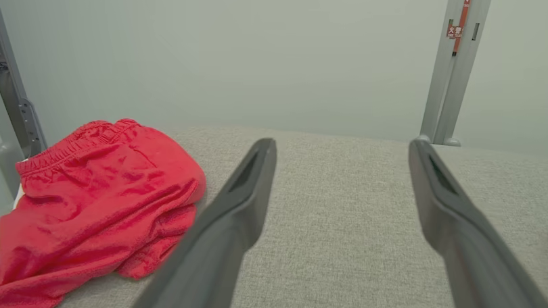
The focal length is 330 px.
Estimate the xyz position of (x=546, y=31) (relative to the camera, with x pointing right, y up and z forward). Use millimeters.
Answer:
(534, 241, 551)

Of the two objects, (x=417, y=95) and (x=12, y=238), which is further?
(x=417, y=95)

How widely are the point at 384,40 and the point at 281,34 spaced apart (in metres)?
0.21

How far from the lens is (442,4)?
577mm

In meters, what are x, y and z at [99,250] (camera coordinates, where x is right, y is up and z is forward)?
(-0.119, -0.066, 0.253)

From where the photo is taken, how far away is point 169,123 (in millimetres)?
842

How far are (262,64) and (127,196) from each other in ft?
1.64

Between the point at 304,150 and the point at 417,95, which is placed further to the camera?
the point at 417,95

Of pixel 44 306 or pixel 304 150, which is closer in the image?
pixel 44 306

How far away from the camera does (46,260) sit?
248 millimetres

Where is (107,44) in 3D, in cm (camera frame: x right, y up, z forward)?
(-36.4, 24.6, 78.0)

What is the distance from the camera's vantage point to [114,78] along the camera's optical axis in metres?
0.82

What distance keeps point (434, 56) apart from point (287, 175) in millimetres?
471

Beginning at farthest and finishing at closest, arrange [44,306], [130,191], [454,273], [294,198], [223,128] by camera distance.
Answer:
[223,128] > [294,198] > [130,191] > [44,306] > [454,273]

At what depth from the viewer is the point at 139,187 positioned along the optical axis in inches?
11.37

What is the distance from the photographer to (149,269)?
25.7 cm

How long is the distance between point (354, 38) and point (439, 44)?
175mm

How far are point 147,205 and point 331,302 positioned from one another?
0.515 feet

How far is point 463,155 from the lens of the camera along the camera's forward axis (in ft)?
1.33

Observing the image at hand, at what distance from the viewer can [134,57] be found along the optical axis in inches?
30.80

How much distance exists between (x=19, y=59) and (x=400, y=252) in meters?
0.97

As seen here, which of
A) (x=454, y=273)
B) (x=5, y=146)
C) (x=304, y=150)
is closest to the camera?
(x=454, y=273)

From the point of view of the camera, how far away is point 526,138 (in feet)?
2.18
